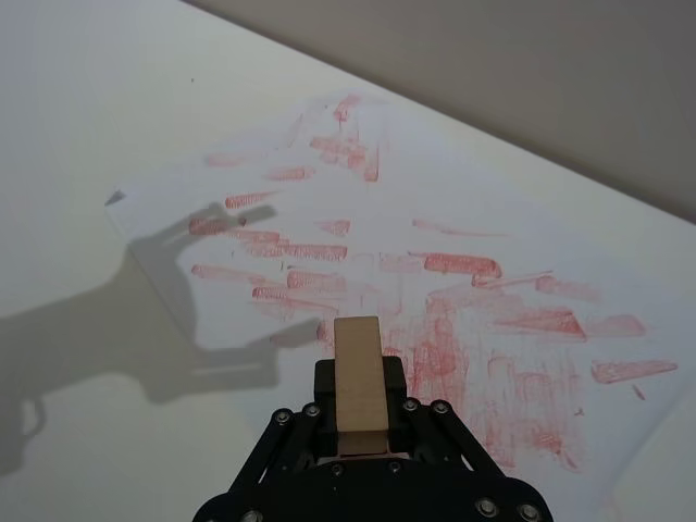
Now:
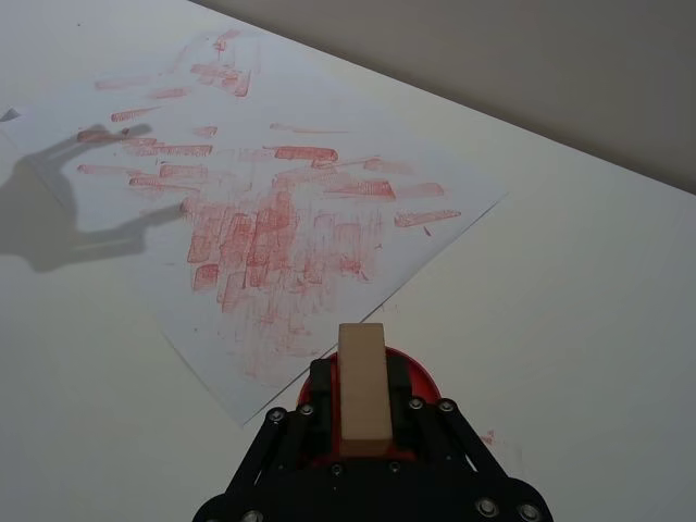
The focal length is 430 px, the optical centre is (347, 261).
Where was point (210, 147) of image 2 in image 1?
[344, 249]
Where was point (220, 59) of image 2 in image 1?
[342, 131]
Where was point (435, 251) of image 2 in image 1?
[654, 423]
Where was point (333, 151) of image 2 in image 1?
[494, 263]
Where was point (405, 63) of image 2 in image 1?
[568, 148]
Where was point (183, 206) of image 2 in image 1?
[320, 331]
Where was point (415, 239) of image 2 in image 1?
[624, 402]
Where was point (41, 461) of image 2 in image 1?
out of view
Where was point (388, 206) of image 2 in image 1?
[579, 348]
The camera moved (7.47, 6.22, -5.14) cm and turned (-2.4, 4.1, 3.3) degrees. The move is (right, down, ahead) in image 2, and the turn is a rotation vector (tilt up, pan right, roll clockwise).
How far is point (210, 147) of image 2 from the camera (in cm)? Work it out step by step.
In image 1: (344, 249)
Lens distortion: small
Without the rotation = (344, 249) rotated by (2.4, -4.1, -3.3) degrees = (312, 232)
Parallax in x = 312 - 210 = 102 px
Pixels from centre = 312 - 347 = -35 px
Depth = (focal length * move right - pixels from centre * move ahead) / parallax = (430 * 7.47 - (-35) * (-5.14)) / 102 = (3212.1 - 179.9) / 102 = 3032.2 / 102 = 29.7 cm
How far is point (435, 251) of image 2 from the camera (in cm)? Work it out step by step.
In image 1: (654, 423)
Lens distortion: small
Without the rotation = (654, 423) rotated by (2.4, -4.1, -3.3) degrees = (614, 380)
Parallax in x = 614 - 435 = 179 px
Pixels from centre = 614 - 347 = 267 px
Depth = (focal length * move right - pixels from centre * move ahead) / parallax = (430 * 7.47 - 267 * (-5.14)) / 179 = (3212.1 - (-1372.38)) / 179 = 4584.48 / 179 = 25.6 cm
